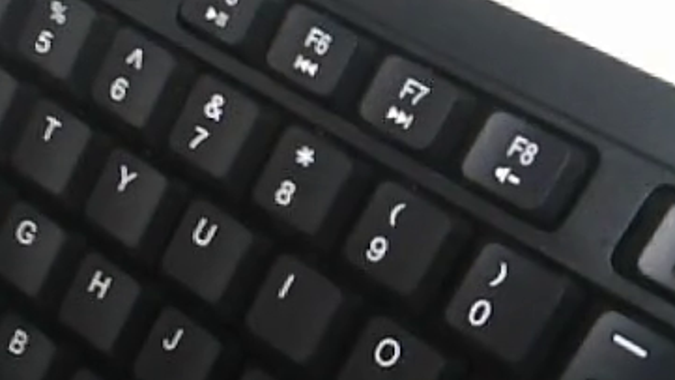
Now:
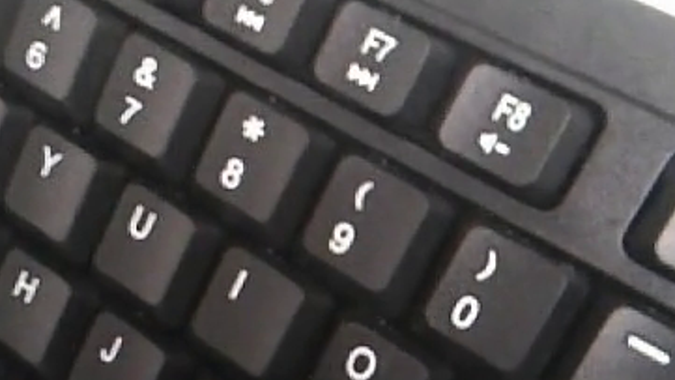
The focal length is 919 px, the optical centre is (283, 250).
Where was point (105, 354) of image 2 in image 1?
[167, 343]
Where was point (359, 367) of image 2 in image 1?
[386, 355]
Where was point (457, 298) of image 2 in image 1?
[472, 301]
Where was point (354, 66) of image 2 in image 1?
[392, 108]
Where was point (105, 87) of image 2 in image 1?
[178, 117]
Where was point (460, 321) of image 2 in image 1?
[475, 319]
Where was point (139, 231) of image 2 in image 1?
[201, 239]
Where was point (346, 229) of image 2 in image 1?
[381, 241]
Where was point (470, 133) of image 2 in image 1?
[488, 167]
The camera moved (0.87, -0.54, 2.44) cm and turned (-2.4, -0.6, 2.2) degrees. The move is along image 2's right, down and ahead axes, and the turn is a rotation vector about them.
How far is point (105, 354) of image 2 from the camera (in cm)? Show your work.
In image 1: (167, 343)
Lens distortion: small
Corrected for the turn = (167, 343) rotated by (2.4, 0.6, -2.2) degrees = (180, 308)
Disparity in x = 180 - 105 = 75 px
Pixels from centre = 180 - 283 = -103 px
Depth = (focal length * move right - pixels from centre * move ahead) / disparity = (919 * 0.87 - (-103) * 2.44) / 75 = (799.53 - (-251.32)) / 75 = 1050.85 / 75 = 14.0 cm
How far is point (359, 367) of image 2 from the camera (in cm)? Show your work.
In image 1: (386, 355)
Lens distortion: small
Corrected for the turn = (386, 355) rotated by (2.4, 0.6, -2.2) degrees = (399, 312)
Disparity in y = 312 - 367 = -55 px
Pixels from centre = 312 - 250 = 62 px
Depth = (focal length * move down - pixels from centre * move ahead) / disparity = (919 * (-0.54) - 62 * 2.44) / (-55) = (-496.26 - 151.28) / (-55) = -647.54 / (-55) = 11.8 cm
